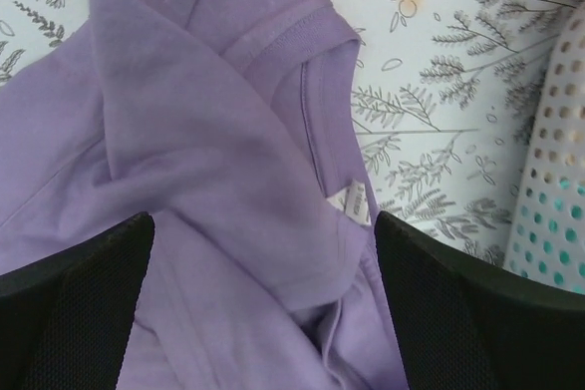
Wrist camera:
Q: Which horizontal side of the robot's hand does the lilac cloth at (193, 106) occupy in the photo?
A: Left.
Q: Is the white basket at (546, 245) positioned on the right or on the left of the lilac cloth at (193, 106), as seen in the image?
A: Right.
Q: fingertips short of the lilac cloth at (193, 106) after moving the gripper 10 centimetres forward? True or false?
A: False.
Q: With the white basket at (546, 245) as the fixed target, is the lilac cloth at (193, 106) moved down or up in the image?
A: Down.
